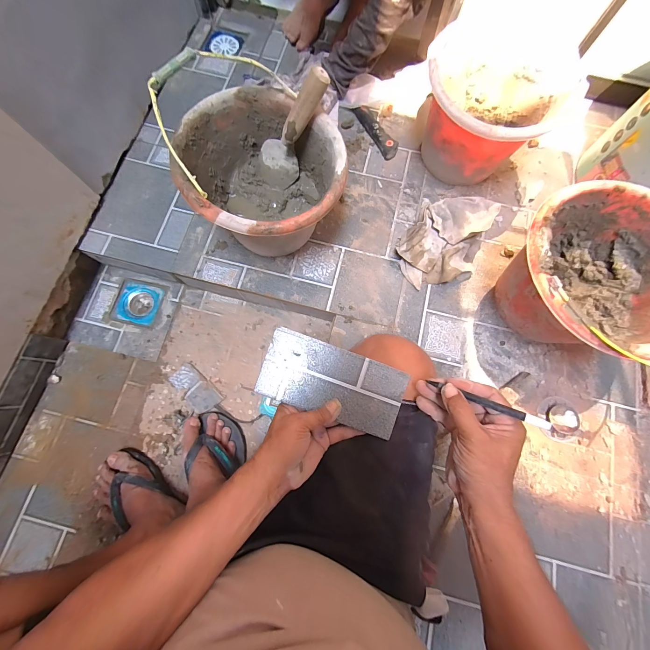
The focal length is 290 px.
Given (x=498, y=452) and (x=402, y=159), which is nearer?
(x=498, y=452)

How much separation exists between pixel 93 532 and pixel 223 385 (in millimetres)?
382

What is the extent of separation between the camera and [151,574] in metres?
0.268

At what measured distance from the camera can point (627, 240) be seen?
518 millimetres

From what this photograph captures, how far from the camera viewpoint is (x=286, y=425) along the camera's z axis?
35.5 cm

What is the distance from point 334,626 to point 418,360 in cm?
30.8

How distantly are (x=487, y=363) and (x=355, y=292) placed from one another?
31.0 centimetres

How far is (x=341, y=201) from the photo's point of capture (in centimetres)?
68.0

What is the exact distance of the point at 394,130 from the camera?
73.4cm

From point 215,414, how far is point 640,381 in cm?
86.9

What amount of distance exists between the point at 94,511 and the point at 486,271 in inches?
38.39

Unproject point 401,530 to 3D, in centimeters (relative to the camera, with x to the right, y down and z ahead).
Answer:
(10.1, 27.0, 37.7)

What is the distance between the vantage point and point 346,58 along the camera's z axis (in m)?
0.674

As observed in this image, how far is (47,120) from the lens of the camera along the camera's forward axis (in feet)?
1.782

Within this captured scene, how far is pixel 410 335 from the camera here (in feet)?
1.968

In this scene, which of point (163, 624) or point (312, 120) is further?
point (312, 120)

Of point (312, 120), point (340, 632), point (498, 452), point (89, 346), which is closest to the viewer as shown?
point (340, 632)

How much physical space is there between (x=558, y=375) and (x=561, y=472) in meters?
0.185

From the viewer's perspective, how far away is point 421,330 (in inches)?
23.72

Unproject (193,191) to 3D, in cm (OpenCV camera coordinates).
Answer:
(-20.5, -20.8, 44.5)

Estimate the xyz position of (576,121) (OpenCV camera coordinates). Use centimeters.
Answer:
(65.0, -52.6, 73.9)

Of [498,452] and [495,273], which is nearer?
[498,452]

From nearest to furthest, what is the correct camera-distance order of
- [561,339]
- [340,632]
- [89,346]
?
[340,632] → [561,339] → [89,346]
